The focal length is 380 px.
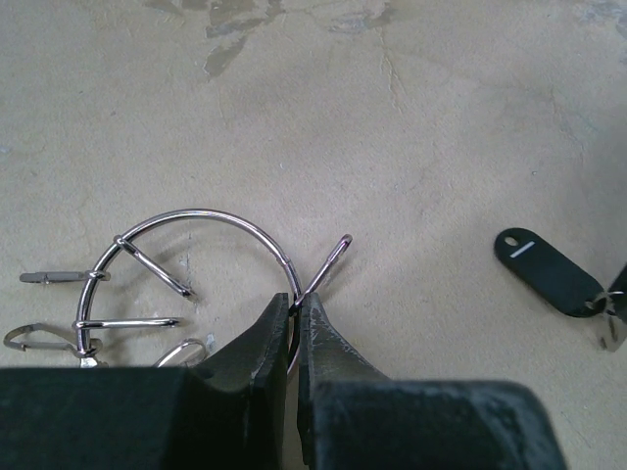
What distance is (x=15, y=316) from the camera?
152mm

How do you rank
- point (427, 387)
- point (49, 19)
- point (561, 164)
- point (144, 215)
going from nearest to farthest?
point (427, 387) → point (144, 215) → point (561, 164) → point (49, 19)

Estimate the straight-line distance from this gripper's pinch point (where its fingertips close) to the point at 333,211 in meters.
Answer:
0.05

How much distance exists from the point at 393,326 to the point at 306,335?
0.07 meters

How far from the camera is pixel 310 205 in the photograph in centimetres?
17.7

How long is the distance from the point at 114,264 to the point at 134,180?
41 mm

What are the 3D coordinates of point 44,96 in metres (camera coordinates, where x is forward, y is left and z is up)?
(0.192, 0.140, 0.072)

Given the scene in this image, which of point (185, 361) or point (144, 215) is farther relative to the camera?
point (144, 215)

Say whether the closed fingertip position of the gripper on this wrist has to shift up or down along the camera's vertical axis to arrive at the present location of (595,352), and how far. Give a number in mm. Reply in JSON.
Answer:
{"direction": "down", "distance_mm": 23}

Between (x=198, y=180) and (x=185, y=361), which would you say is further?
(x=198, y=180)

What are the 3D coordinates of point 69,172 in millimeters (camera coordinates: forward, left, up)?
(177, 117, 31)

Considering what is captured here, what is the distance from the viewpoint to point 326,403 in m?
0.03

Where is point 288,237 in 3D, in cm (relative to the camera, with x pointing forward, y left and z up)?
(17.0, 1.3, 0.0)

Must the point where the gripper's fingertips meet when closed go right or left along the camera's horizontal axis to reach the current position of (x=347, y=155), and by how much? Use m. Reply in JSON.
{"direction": "right", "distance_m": 0.022}

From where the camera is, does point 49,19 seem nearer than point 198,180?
No

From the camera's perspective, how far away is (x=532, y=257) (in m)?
0.17

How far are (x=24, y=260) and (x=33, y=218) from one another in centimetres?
2.0

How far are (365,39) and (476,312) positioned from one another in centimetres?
16.1

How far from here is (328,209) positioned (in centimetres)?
17.6

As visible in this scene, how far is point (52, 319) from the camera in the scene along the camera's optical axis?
0.501 feet

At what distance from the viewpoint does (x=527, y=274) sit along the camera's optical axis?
16.3 centimetres

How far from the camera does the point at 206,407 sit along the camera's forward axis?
3.3 cm

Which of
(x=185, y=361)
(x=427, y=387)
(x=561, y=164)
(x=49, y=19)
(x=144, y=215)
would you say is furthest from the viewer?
(x=49, y=19)

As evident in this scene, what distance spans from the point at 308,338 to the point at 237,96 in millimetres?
145

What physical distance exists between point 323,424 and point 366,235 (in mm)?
142

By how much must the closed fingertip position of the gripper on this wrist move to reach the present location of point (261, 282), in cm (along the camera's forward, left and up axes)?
(1.4, 1.6, 0.6)

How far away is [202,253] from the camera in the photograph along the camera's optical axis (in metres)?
0.17
